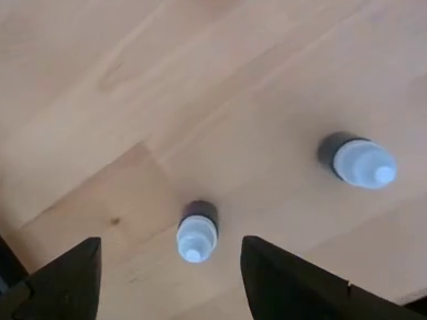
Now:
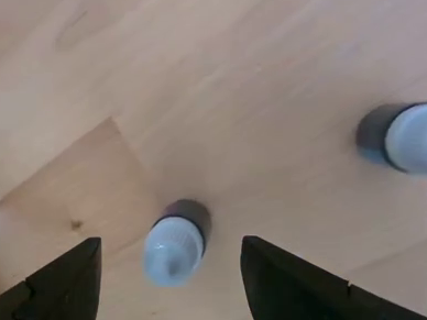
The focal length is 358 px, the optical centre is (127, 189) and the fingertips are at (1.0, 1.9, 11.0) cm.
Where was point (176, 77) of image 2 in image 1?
[191, 112]
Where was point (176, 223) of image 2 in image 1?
[198, 220]
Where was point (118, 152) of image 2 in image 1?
[148, 166]
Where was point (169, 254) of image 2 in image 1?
[195, 243]
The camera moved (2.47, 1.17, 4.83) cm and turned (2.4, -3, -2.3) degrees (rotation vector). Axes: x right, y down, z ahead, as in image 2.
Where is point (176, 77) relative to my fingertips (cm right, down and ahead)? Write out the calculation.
Same point in image 1: (191, 112)
Lens distortion: small
Without the rotation = (191, 112) rotated by (-2.4, 3, 2.3) degrees = (213, 130)
Disparity in y = 130 - 77 = 53 px
Pixels from centre = 130 - 189 = -59 px
Depth = (focal length · move down - pixels from centre · move ahead) / disparity = (358 · 1.17 - (-59) · 4.83) / 53 = (418.86 - (-284.97)) / 53 = 703.83 / 53 = 13.3 cm
Right of the camera = (x - centre x) · depth / focal length = (176 - 127) · 13.3 / 358 = 1.8 cm
Down from the camera = (y - centre y) · depth / focal length = (77 - 189) · 13.3 / 358 = -4.2 cm
Offset = (right, down, depth) - fingertips = (1.8, -4.2, 13.3) - (1.0, 1.9, 11.0) = (0.8, -6.1, 2.3) cm
Between the fingers? no
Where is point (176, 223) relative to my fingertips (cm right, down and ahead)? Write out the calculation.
Same point in image 1: (198, 220)
Lens distortion: small
Without the rotation = (198, 220) rotated by (-2.4, 3, 2.3) degrees = (216, 239)
Disparity in x = 216 - 176 = 40 px
Pixels from centre = 216 - 127 = 89 px
Depth = (focal length · move right - pixels from centre · move ahead) / disparity = (358 · 2.47 - 89 · 4.83) / 40 = (884.26 - 429.87) / 40 = 454.39 / 40 = 11.4 cm
Right of the camera = (x - centre x) · depth / focal length = (176 - 127) · 11.4 / 358 = 1.6 cm
Down from the camera = (y - centre y) · depth / focal length = (223 - 189) · 11.4 / 358 = 1.1 cm
Offset = (right, down, depth) - fingertips = (1.6, 1.1, 11.4) - (1.0, 1.9, 11.0) = (0.6, -0.8, 0.4) cm
Between the fingers? maybe
